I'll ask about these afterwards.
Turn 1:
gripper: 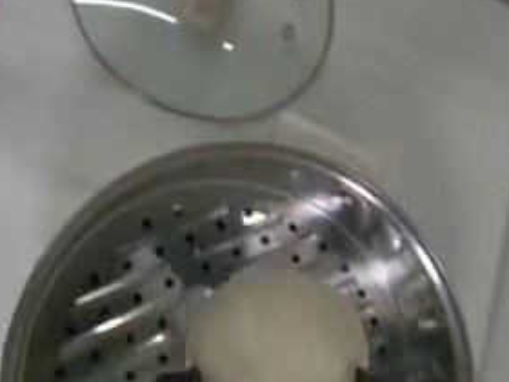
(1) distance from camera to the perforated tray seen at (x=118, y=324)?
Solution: 40 cm
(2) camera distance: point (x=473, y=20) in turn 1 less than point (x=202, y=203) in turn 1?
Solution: No
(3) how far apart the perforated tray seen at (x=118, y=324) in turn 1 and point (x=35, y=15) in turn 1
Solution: 35 cm
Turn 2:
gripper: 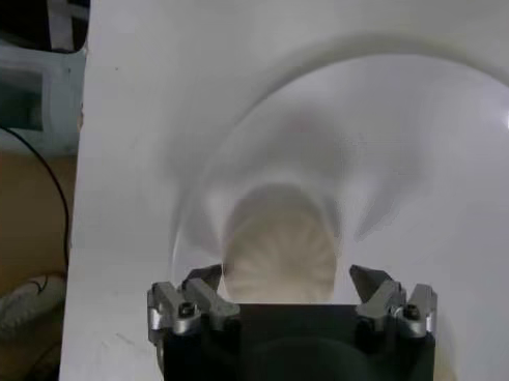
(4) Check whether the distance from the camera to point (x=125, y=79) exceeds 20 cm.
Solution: Yes
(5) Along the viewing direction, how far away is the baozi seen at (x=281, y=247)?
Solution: 24 cm
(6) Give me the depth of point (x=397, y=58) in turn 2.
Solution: 22 cm
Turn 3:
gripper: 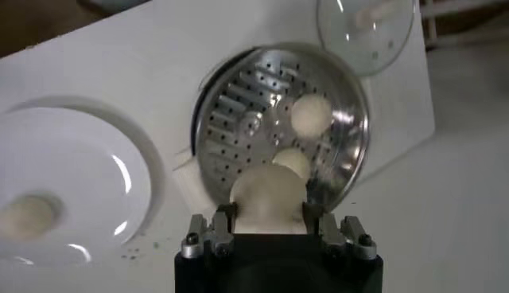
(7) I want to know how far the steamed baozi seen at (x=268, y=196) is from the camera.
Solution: 23 cm
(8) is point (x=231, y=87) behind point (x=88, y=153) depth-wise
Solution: No
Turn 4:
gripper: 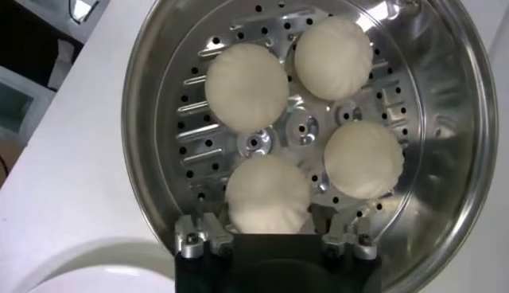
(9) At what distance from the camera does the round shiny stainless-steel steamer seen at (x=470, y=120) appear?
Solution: 23 cm
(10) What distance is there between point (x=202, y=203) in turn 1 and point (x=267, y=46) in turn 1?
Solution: 27 cm
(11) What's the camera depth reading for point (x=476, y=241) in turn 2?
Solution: 25 cm
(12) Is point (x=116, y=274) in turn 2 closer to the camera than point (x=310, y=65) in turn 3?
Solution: Yes
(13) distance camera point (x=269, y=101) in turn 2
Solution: 22 cm
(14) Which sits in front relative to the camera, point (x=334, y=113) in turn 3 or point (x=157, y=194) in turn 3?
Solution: Point (x=334, y=113) in turn 3
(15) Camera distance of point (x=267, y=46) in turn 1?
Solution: 65 cm
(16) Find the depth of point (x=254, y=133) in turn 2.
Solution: 23 cm
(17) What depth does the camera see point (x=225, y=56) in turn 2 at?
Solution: 25 cm
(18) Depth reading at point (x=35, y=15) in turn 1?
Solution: 59 cm
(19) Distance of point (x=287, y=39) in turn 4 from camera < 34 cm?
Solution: Yes
